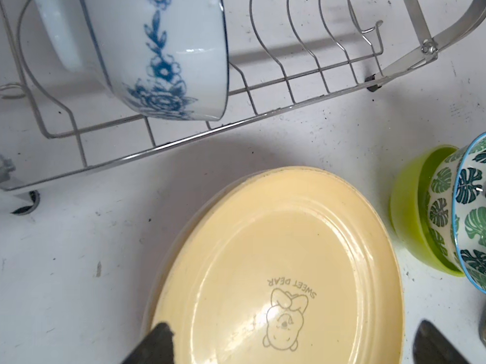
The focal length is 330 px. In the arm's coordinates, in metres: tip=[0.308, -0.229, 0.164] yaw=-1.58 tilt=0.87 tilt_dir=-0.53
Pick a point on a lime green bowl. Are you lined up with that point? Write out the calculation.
Lime green bowl: at (412, 198)
Where the gripper would land if lowered straight down: (190, 292)
Offset right in the image ≈ 0.185 m
Offset up in the image ≈ 0.060 m
Image right, in the arm's axes = (cos(yaw), sin(yaw)) = (cos(-1.58), sin(-1.58)) = (-0.009, -1.000)
Image up, in the arm's axes = (-sin(yaw), cos(yaw)) = (1.000, -0.009)
Move = offset right × image right + offset up × image up = 0.185 × (-0.009, -1.000) + 0.060 × (1.000, -0.009) = (0.058, -0.186) m
Target = tip + move = (0.308, -0.229) + (0.058, -0.186) = (0.366, -0.415) m
Distance to move = √(0.058² + (-0.186)²) = 0.195 m
Lined up (within 0.02 m)? 0.195 ≥ 0.02, so no
